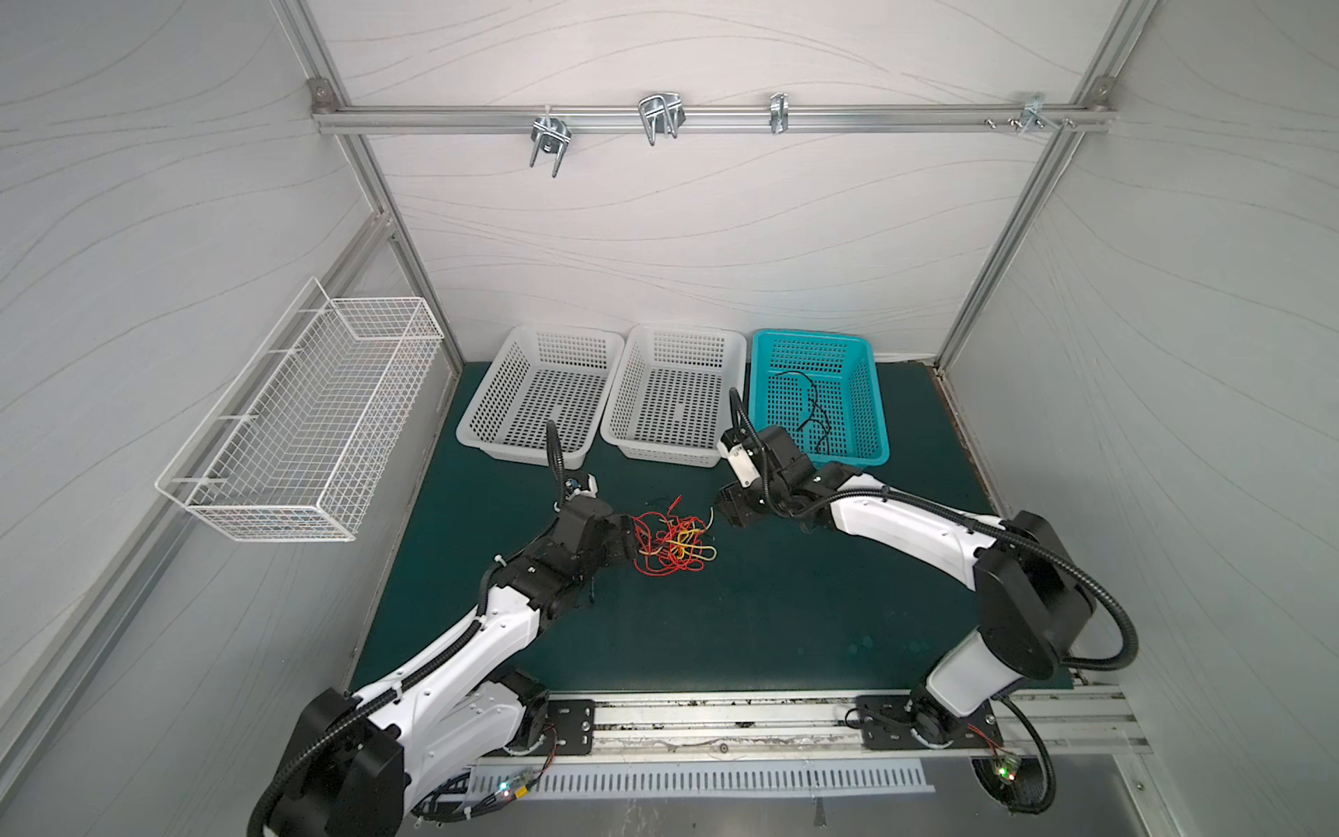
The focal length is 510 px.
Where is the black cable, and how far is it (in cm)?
(816, 406), 115.9 cm
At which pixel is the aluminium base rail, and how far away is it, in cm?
(665, 718), 76.6 cm
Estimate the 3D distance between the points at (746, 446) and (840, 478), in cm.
13.7
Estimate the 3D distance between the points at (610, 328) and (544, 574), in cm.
70.4
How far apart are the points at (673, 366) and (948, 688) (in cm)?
82.5
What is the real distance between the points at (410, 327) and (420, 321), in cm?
3.9
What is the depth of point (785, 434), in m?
0.69
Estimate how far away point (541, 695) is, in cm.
67.2
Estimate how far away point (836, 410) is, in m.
1.16
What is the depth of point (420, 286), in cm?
106.5
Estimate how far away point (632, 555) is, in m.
0.78
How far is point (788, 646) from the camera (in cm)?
83.7
